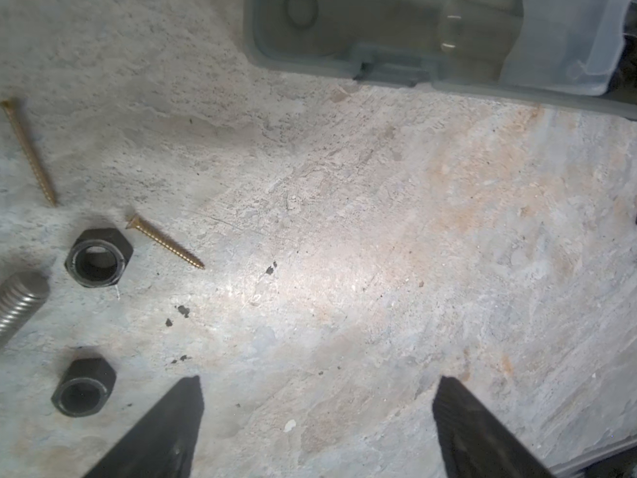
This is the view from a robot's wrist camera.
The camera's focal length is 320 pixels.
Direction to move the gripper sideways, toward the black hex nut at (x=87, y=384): left.
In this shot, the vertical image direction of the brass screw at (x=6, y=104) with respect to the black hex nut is up.
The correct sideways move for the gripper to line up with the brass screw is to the left.
